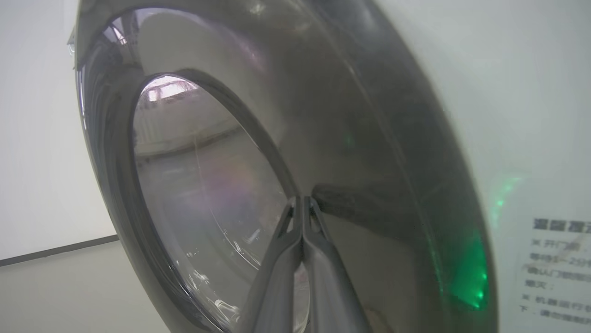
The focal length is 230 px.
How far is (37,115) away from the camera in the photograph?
3.018ft
